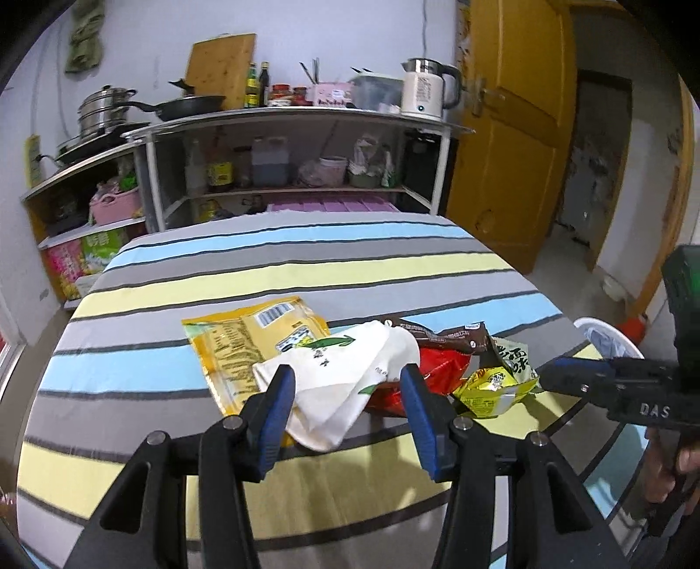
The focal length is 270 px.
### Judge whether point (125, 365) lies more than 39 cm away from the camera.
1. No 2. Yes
1. No

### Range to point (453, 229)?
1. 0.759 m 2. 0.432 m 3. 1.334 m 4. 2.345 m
2. 0.432 m

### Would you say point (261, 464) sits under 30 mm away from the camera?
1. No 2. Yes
1. No

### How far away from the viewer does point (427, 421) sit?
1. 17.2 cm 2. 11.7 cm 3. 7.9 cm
3. 7.9 cm

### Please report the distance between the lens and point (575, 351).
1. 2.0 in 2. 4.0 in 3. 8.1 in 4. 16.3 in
3. 8.1 in

